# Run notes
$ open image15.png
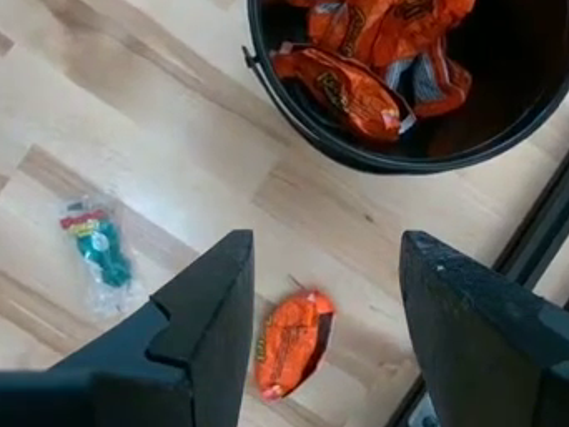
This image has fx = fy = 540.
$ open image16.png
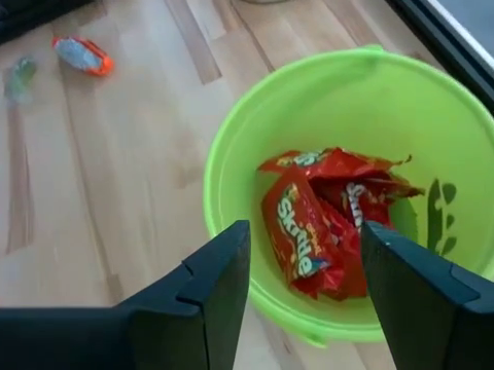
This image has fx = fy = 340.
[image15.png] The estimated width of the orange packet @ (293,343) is 3.9 cm.
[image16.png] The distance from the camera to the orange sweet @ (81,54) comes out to 35.7 cm.
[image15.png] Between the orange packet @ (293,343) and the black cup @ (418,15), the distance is 20.0 cm.
